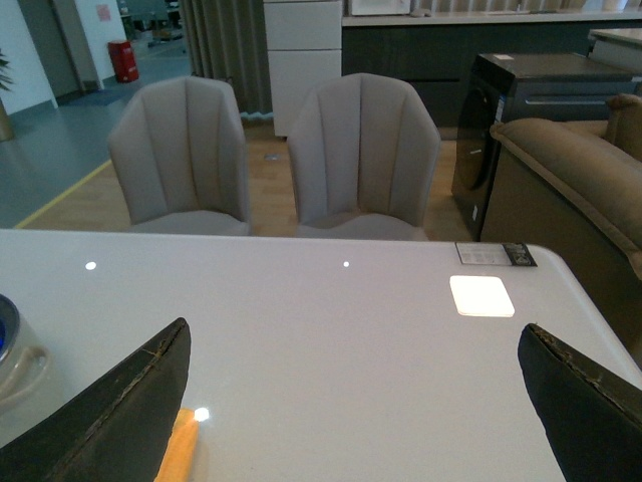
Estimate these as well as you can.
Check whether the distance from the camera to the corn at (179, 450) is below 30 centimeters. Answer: No
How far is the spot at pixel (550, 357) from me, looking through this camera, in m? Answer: Approx. 0.088 meters
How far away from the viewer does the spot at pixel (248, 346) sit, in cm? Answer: Approx. 57.5 centimeters
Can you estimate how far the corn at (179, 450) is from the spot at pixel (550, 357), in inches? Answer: Approx. 16.2 inches
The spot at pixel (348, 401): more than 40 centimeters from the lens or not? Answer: Yes
